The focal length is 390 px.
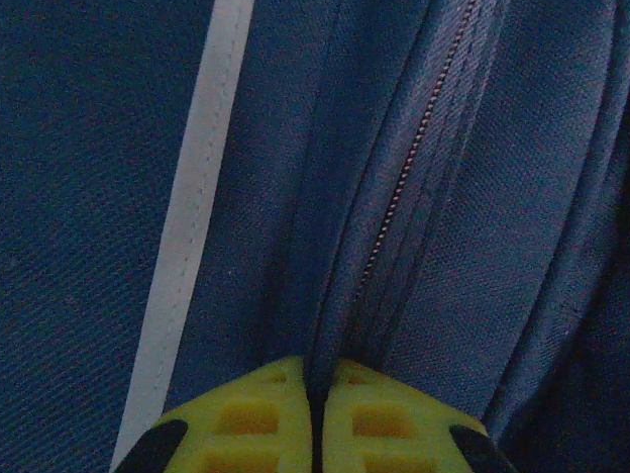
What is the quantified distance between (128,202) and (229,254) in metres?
0.029

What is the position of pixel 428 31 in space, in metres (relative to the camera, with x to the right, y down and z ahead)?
(0.020, -0.037, 0.070)

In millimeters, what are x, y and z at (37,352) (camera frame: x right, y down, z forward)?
(-69, 29, 97)

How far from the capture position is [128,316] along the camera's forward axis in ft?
0.331

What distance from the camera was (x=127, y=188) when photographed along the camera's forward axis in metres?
0.103

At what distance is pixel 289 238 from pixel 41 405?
75 mm

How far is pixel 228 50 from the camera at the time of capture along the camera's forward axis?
0.106 m

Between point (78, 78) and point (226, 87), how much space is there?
40 mm

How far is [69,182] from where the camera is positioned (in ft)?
0.333

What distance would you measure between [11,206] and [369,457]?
0.340ft

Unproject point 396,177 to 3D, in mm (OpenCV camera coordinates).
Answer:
(16, -11, 76)

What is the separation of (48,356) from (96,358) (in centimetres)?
1.1

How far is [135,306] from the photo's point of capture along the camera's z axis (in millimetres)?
101

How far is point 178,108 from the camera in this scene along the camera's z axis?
0.345ft

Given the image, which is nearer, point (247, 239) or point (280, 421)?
point (280, 421)

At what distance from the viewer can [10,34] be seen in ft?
0.337

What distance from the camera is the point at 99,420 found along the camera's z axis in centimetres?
9.9

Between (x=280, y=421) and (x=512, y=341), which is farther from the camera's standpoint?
(x=512, y=341)

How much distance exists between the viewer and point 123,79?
0.105 metres

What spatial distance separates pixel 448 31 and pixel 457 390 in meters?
0.089
